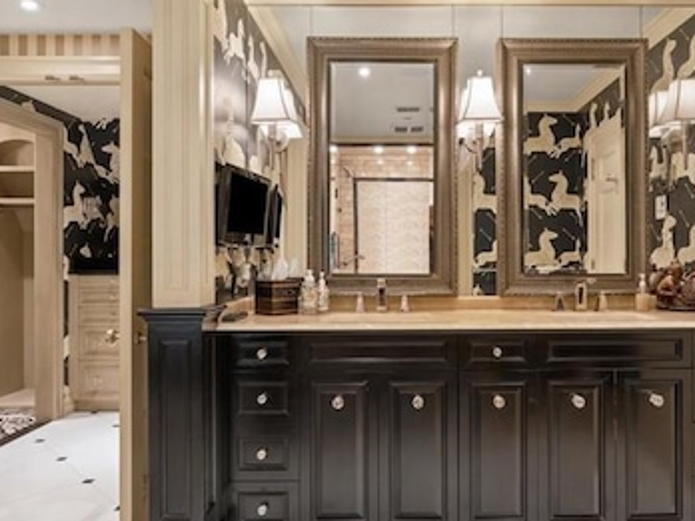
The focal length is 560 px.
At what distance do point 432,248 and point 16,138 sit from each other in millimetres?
4046

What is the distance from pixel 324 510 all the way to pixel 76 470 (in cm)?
198

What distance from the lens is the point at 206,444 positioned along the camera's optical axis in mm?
2345

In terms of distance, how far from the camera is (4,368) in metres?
5.42

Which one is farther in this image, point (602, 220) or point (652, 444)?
point (602, 220)

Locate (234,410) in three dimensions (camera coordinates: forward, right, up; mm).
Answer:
(2495, -475, -649)

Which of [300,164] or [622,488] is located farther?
[300,164]

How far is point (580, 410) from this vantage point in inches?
93.0

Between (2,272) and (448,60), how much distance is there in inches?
178

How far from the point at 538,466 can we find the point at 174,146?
6.73ft

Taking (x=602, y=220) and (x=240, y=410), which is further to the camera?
(x=602, y=220)

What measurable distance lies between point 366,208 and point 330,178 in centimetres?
25

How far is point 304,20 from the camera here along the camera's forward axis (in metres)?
3.10

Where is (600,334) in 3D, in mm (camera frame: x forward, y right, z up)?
(2372, 1120, -326)

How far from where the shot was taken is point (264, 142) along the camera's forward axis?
3.17 m

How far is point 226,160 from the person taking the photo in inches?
105

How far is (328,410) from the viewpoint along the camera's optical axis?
8.05 ft

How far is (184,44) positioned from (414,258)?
151cm

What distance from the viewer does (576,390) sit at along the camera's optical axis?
2.37m

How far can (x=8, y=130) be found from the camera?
204 inches

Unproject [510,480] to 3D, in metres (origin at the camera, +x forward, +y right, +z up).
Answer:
(2.39, 0.72, -0.96)
